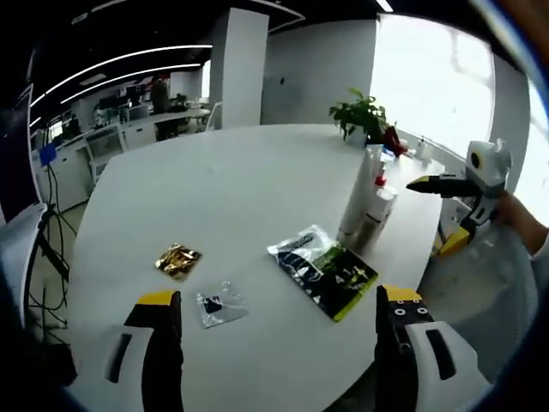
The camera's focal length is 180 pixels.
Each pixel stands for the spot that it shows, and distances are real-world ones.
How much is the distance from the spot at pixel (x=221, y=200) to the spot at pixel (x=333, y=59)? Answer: Roughly 2935 millimetres
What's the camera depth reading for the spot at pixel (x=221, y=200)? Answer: Roughly 406 millimetres
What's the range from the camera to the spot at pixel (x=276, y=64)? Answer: Roughly 2762 millimetres
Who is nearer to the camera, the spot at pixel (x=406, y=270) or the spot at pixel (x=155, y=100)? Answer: The spot at pixel (x=406, y=270)
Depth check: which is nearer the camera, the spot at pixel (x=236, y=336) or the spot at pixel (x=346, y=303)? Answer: The spot at pixel (x=236, y=336)
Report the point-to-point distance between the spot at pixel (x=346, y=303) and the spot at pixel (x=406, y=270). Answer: Roughly 153 millimetres
